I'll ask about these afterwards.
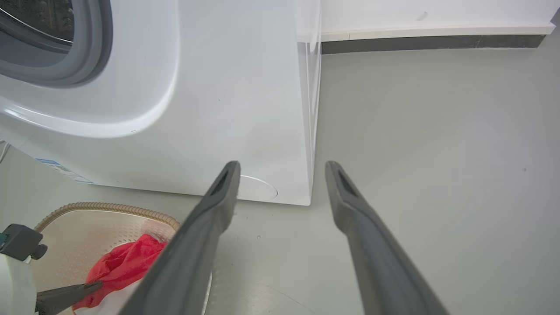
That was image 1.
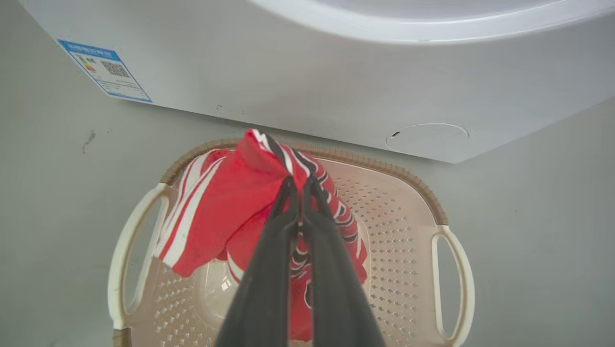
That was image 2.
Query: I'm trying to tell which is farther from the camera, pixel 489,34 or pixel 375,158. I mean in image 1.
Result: Pixel 489,34.
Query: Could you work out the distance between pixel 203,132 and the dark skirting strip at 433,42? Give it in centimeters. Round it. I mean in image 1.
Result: 77 cm.
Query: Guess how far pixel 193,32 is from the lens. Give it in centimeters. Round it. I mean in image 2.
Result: 22 cm.
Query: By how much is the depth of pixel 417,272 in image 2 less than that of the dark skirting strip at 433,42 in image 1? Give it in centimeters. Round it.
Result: 38 cm.
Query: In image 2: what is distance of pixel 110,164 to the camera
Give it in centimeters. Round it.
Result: 36 cm.
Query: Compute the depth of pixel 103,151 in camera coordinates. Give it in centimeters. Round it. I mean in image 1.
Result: 36 cm.
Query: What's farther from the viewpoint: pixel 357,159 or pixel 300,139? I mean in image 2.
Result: Pixel 300,139.
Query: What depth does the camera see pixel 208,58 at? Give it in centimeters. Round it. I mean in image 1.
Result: 18 cm.
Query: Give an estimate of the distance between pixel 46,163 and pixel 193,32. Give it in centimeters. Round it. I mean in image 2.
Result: 33 cm.
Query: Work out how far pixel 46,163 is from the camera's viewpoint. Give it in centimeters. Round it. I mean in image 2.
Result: 34 cm.
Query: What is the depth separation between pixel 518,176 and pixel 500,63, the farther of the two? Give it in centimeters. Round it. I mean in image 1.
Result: 18 cm.
